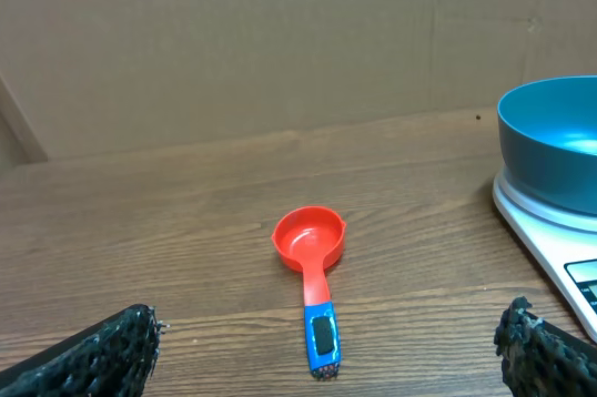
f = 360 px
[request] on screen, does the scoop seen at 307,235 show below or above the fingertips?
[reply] In the photo, the scoop seen at 307,235 is above the fingertips.
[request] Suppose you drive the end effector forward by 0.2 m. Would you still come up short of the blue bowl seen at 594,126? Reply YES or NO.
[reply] YES
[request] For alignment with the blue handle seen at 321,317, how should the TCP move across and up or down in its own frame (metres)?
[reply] Go 0.008 m to the left and 0.118 m down.
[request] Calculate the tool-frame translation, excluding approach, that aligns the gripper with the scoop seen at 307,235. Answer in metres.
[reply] The in-plane displacement from the gripper axis to the scoop seen at 307,235 amounts to 0.024 m to the left and 0.109 m down.
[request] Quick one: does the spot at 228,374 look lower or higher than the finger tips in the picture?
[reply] The spot at 228,374 is lower in the picture.
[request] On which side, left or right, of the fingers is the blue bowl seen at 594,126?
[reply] Right for the blue bowl seen at 594,126.
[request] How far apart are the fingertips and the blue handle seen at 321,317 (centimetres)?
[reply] It's 17.1 cm.
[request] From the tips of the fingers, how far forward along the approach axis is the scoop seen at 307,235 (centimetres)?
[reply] About 21.9 cm along the axis.
